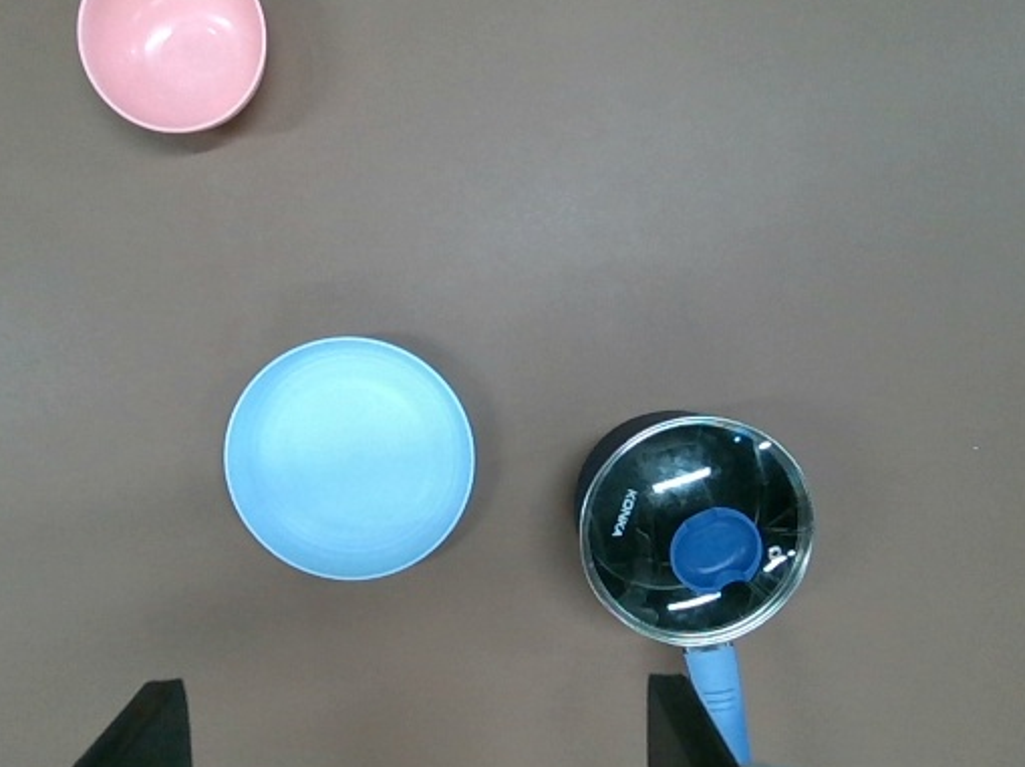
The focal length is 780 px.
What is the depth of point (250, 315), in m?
0.64
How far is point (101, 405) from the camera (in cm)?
65.2
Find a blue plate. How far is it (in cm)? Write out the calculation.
Pixel: (351, 443)
Edges: (262, 371), (437, 547)
Apparent size = √((437 - 262)² + (547 - 371)²) = 248 px
Actual size ≈ 20.0 cm
Distance = focal length · actual size / apparent size = 780 · 20.0 / 248 = 62.9 cm
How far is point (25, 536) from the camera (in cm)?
66.6
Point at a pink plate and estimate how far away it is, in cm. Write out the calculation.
Pixel: (172, 37)
Edges: (79, 35), (264, 35)
Apparent size = 264 - 79 = 185 px
Actual size ≈ 13.5 cm
Distance = focal length · actual size / apparent size = 780 · 13.5 / 185 = 56.9 cm
